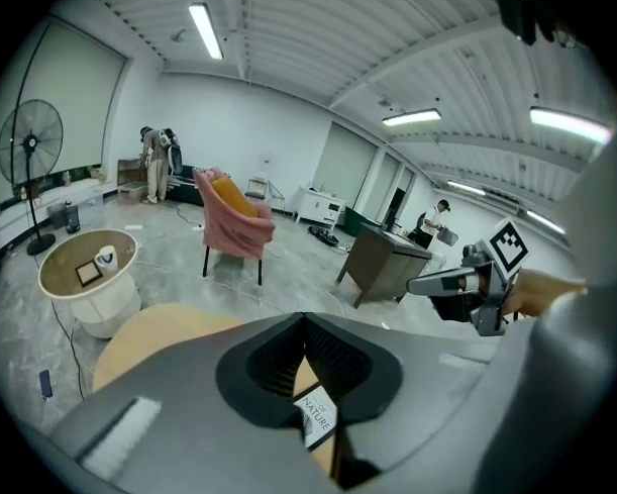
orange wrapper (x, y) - no orange wrapper in this image
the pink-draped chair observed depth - 1.01 metres
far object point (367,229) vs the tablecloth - not in the image
